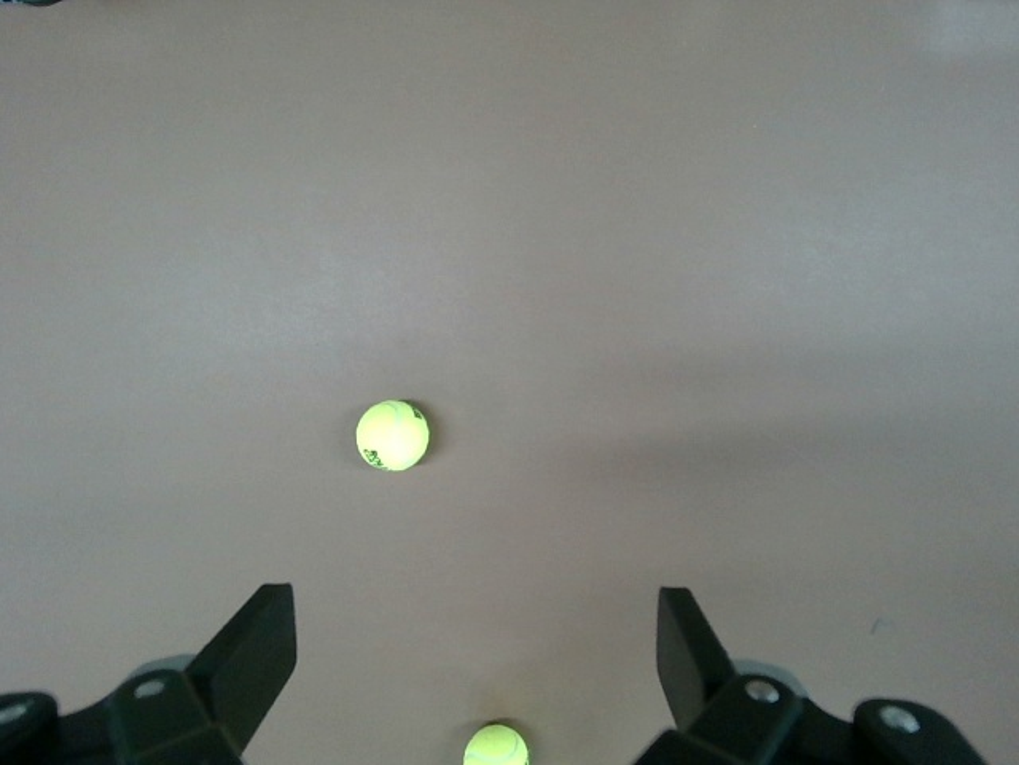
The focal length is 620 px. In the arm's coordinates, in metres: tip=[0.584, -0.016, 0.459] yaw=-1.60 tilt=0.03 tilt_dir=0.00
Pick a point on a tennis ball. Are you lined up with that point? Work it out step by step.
Tennis ball: at (390, 429)
Where the gripper would land: (505, 421)
Gap right in the picture ~ -0.107 m
Gap up in the picture ~ 0.001 m
Picture right, in the arm's axes = (cos(yaw), sin(yaw)) = (cos(-1.60), sin(-1.60)) = (-0.029, -1.000)
Picture up, in the arm's axes = (-sin(yaw), cos(yaw)) = (1.000, -0.029)
Move = gap right * picture right + gap up * picture up = -0.107 * (-0.029, -1.000) + 0.001 * (1.000, -0.029) = (0.004, 0.107) m
Goal = tip + move = (0.584, -0.016) + (0.004, 0.107) = (0.588, 0.091) m
Length of the move = sqrt(0.004**2 + 0.107**2) = 0.107 m
Lined up (within 0.02 m)? 0.107 >= 0.02, so no
